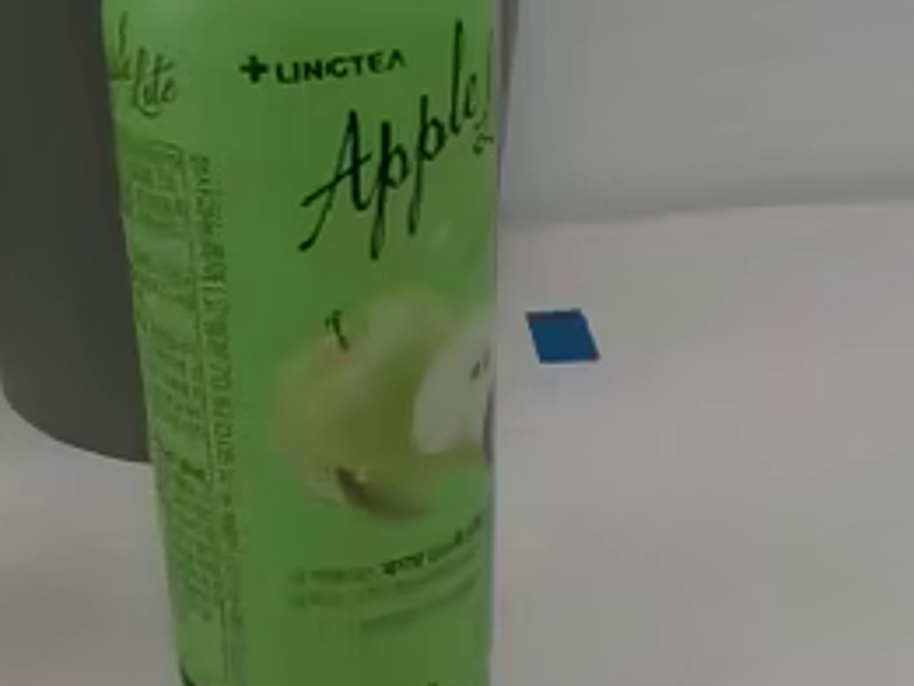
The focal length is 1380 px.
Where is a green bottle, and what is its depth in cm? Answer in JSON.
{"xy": [299, 50], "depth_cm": 18.9}
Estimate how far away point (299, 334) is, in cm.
21.1
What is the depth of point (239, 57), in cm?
19.0
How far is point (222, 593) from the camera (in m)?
0.245
